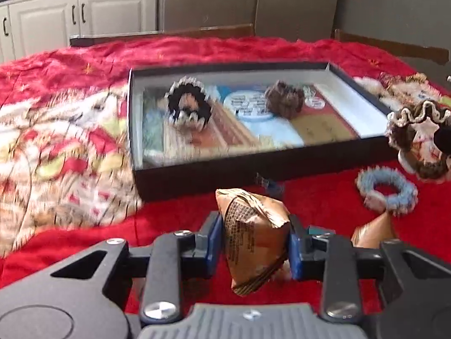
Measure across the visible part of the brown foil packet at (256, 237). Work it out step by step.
True span ≈ 4.3 cm
Edge pixels: (250, 192), (264, 283)
Span in the image = √((264 - 250)² + (283 - 192)²) = 92 px
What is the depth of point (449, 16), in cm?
97.5
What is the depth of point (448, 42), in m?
1.008
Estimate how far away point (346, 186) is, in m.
0.307
